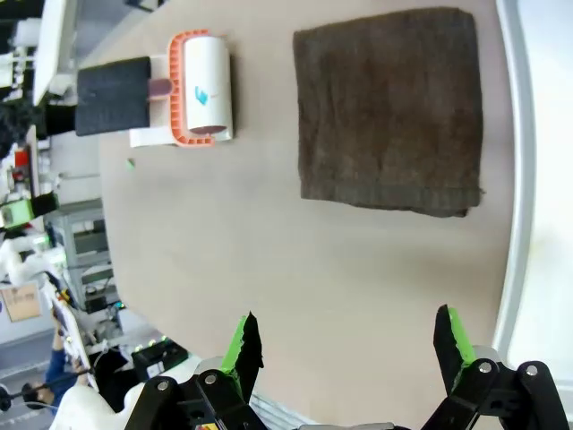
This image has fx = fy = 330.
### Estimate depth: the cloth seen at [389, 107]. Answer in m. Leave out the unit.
0.23

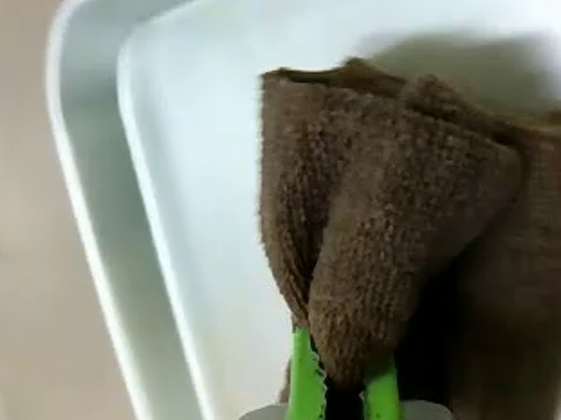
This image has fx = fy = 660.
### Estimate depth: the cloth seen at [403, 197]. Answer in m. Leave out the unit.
0.12

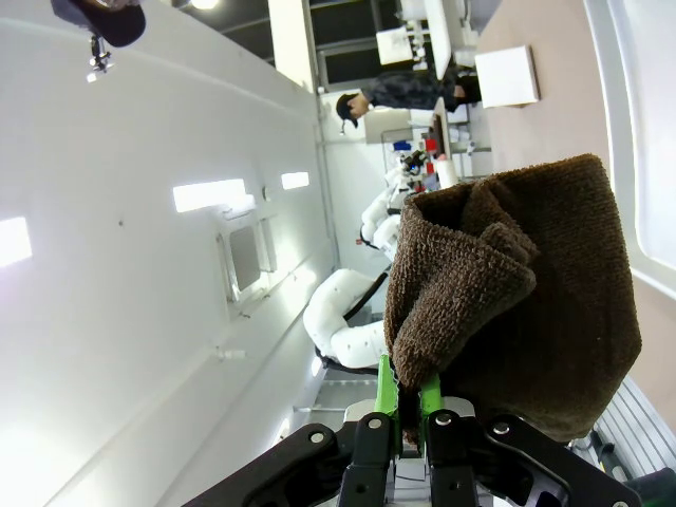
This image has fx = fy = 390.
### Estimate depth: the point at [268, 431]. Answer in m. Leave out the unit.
3.41

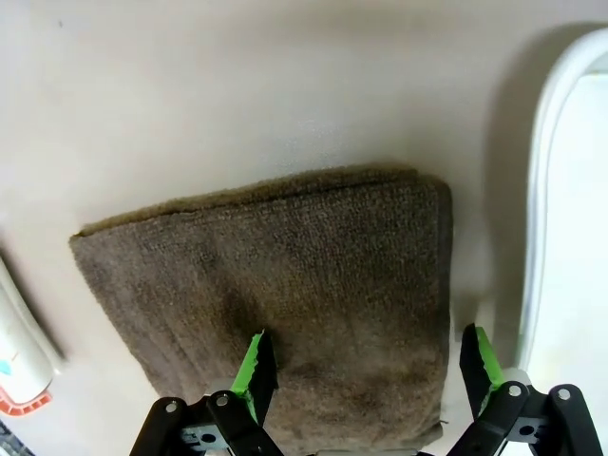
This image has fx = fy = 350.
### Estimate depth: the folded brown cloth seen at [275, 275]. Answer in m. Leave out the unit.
0.13

